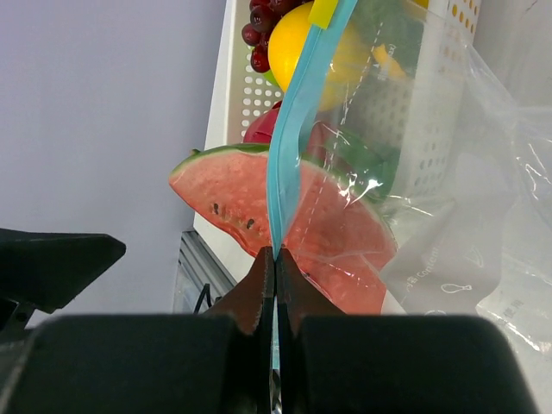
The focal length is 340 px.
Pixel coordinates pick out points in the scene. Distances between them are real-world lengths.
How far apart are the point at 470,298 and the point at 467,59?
0.17 meters

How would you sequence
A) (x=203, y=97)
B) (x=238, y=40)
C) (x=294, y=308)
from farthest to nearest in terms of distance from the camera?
(x=203, y=97), (x=238, y=40), (x=294, y=308)

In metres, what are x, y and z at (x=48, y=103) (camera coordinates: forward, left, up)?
(0.514, 0.356, 0.166)

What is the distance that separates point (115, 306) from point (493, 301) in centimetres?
72.3

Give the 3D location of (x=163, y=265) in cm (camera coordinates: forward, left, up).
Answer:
(75.2, 25.9, -12.2)

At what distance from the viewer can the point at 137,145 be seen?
612 millimetres

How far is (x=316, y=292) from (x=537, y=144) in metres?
0.20

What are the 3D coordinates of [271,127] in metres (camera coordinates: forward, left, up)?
(0.285, 0.007, 0.070)

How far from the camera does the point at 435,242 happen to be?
0.868ft

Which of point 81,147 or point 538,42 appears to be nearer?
point 538,42

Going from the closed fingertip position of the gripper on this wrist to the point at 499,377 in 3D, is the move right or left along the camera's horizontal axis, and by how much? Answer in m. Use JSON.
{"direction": "right", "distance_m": 0.022}

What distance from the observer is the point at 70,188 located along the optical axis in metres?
0.58

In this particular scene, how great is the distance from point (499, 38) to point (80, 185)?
622 millimetres

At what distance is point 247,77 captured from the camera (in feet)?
1.21

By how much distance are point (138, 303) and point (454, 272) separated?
695 millimetres

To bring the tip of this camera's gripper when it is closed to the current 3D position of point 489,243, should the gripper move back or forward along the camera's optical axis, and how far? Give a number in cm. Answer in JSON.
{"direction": "forward", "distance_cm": 8.6}

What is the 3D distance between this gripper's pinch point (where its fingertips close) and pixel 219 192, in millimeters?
40

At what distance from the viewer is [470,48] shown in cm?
22.9

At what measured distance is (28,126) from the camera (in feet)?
1.68

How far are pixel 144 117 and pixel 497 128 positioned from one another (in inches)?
21.59

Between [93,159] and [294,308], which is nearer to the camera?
[294,308]

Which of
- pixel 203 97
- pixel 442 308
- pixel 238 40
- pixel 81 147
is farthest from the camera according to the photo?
pixel 203 97

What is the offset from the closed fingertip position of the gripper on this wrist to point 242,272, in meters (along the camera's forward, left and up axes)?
(0.383, 0.056, -0.079)

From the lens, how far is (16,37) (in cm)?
46.4

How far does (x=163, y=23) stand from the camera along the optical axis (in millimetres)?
551

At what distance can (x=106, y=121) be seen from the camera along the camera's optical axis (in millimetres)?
568

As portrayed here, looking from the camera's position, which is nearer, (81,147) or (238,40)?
(238,40)
